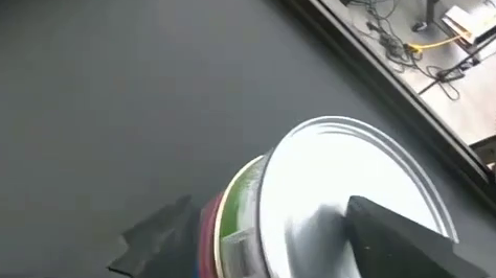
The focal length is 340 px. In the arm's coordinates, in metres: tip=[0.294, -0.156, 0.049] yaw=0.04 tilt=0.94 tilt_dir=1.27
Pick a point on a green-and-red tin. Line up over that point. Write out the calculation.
Green-and-red tin: at (327, 210)
Going straight down, the gripper lands at: (275, 207)
Offset right in the image ≈ 0.012 m
Offset up in the image ≈ -0.002 m
Image right, in the arm's axes = (cos(yaw), sin(yaw)) = (cos(0.04), sin(0.04)) = (0.999, 0.040)
Image up, in the arm's axes = (-sin(yaw), cos(yaw)) = (-0.040, 0.999)
Move = offset right × image right + offset up × image up = 0.012 × (0.999, 0.040) + (-0.002) × (-0.040, 0.999) = (0.012, -0.002) m
Goal = tip + move = (0.294, -0.156) + (0.012, -0.002) = (0.306, -0.158) m
Distance to move = √(0.012² + (-0.002)²) = 0.012 m
Lined up before moving (within 0.02 m)? 0.012 < 0.02, so yes
